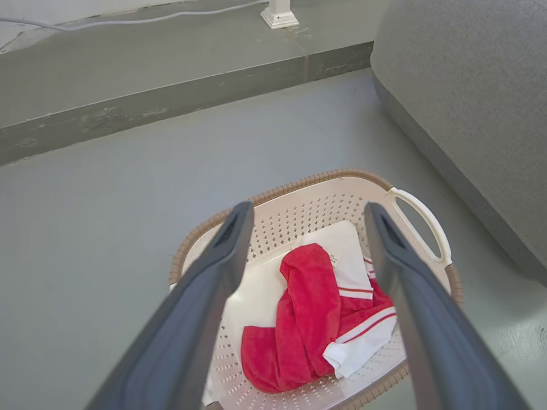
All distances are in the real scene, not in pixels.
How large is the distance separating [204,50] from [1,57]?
408mm

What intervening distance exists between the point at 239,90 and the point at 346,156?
266 millimetres

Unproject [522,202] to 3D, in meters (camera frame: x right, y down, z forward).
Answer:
(0.320, -0.003, 0.324)

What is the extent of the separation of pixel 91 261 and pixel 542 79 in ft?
2.089

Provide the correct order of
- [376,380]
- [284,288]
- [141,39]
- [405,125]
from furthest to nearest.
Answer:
[141,39] → [405,125] → [284,288] → [376,380]

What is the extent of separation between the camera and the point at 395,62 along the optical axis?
44.4cm

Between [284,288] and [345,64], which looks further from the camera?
[345,64]

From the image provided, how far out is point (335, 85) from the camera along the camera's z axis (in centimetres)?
64.5

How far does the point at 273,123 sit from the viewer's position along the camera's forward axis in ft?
1.912

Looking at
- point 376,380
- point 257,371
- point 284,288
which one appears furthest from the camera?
point 284,288

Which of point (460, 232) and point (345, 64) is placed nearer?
point (460, 232)

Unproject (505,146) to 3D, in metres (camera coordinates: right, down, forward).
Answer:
(0.293, -0.074, 0.320)

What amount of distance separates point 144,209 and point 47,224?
0.152 m

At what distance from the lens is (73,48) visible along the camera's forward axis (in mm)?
585

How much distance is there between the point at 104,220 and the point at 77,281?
100mm

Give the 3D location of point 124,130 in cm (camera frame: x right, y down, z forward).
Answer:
(-29.2, -14.7, 56.8)

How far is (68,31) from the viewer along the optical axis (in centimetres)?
61.0

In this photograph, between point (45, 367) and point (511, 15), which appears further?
point (45, 367)

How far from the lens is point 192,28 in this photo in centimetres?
62.4

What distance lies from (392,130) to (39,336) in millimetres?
693

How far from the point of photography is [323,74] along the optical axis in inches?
25.19

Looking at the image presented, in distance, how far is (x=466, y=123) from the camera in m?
0.357

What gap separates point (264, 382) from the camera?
0.349 metres
